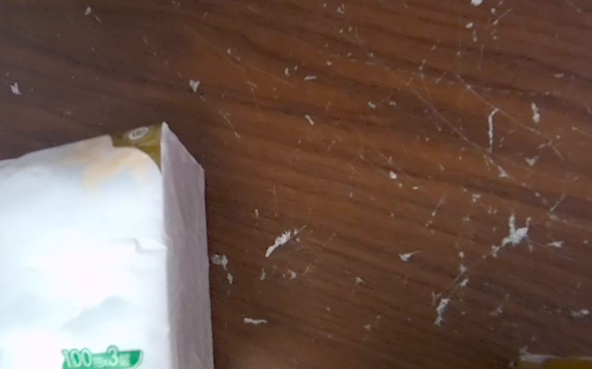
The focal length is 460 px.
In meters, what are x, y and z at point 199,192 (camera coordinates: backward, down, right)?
(-0.197, 0.004, -0.042)

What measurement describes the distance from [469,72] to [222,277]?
0.422 feet

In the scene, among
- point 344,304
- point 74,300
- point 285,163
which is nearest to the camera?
point 74,300

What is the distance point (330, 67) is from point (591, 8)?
0.100 metres

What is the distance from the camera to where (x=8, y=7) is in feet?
0.832

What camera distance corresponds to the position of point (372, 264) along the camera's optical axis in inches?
7.63

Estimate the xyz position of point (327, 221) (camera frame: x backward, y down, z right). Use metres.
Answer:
(-0.201, 0.016, 0.012)

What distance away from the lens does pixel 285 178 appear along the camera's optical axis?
208 mm

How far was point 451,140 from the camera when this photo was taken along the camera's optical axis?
20.8 centimetres

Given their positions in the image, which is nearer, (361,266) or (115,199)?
(115,199)

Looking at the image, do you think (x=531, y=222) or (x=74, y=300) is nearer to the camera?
(x=74, y=300)

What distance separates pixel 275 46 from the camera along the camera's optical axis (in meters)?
0.229

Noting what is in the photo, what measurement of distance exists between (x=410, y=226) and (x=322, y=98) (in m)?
0.065

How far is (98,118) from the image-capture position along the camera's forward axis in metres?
0.226

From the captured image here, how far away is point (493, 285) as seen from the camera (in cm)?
18.8

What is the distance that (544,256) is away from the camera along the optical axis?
19.1cm

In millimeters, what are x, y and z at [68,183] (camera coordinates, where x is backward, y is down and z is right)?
(-151, -1, -80)

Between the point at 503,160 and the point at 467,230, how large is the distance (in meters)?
0.030

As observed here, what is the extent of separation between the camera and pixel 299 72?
0.223m

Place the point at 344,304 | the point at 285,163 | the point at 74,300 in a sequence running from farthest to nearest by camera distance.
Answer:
the point at 285,163 → the point at 344,304 → the point at 74,300

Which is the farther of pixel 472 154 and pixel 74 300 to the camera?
pixel 472 154

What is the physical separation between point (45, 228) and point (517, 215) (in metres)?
0.177

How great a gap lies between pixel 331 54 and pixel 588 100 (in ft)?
0.327
